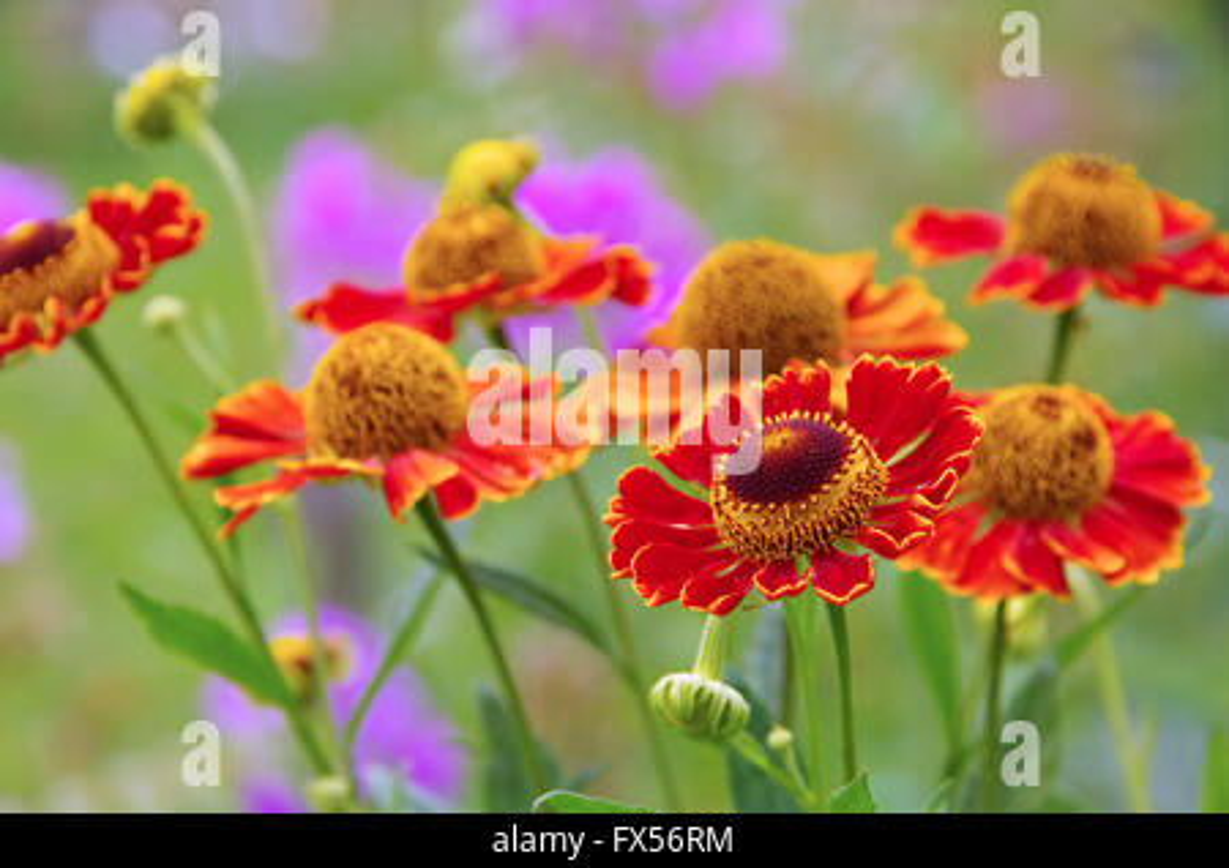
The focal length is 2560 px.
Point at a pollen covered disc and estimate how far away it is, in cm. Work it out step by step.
Position in the image: (796, 487)
Opposite edges: (716, 525), (872, 451)
Size in the image = sqrt((872 - 716)^2 + (525 - 451)^2) = 173 px
Real size ≈ 1.9 cm
Depth = focal length * real size / size in the image = 2560 * 1.9 / 173 = 28.1 cm
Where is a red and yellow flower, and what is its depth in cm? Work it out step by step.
Position in the image: (386, 429)
Opposite edges: (198, 440), (577, 438)
Size in the image = sqrt((577 - 198)^2 + (440 - 438)^2) = 379 px
Real size ≈ 4.8 cm
Depth = focal length * real size / size in the image = 2560 * 4.8 / 379 = 32.4 cm
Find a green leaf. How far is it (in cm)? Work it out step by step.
Position in the image: (533, 599)
Opposite edges: (419, 550), (613, 653)
Size in the image = sqrt((613 - 419)^2 + (653 - 550)^2) = 220 px
Real size ≈ 2.9 cm
Depth = focal length * real size / size in the image = 2560 * 2.9 / 220 = 33.7 cm
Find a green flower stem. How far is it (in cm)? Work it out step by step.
Position in the image: (618, 615)
Opposite edges: (498, 326), (678, 806)
Size in the image = sqrt((678 - 498)^2 + (806 - 326)^2) = 513 px
Real size ≈ 6.8 cm
Depth = focal length * real size / size in the image = 2560 * 6.8 / 513 = 33.9 cm
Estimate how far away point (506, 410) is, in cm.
33.4
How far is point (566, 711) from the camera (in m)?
0.528
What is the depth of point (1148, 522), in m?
0.322
